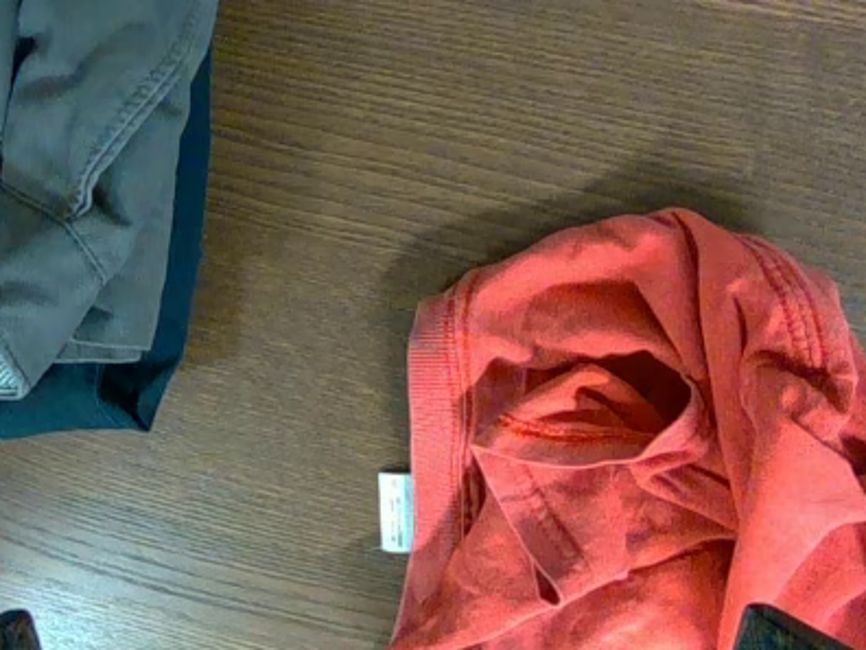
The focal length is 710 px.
Suppose the image is mirrored across its horizontal midline. Is the red fabric at pixel column 681, row 469 then right or left of centre?
right
Does dragging the red fabric at pixel column 681, row 469 leftward take it away from the middle of the image?
no
Suppose the black garment at pixel column 88, row 395 gets bumped rightward in the photo. Does that move it toward the centre?
yes
